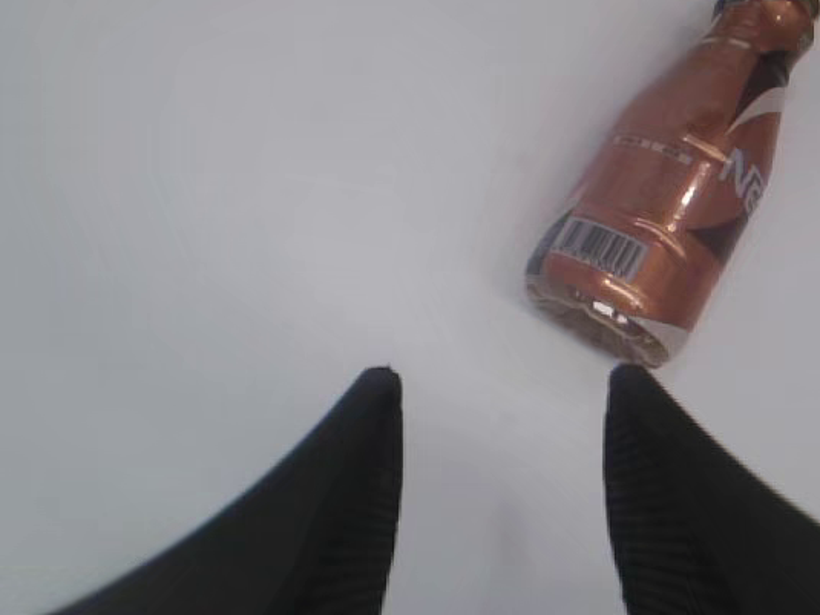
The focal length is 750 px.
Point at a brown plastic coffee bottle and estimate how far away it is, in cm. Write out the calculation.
Location: (624, 270)
Endpoints: (635, 100), (765, 183)
Size in the image = sqrt((765 - 635)^2 + (183 - 100)^2) = 154 px
Physical size: about 5.1 cm
Distance from the camera = focal length * physical size / size in the image = 750 * 5.1 / 154 = 24.8 cm
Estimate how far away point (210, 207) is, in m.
0.282
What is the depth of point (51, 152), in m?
0.284
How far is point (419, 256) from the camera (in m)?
0.281
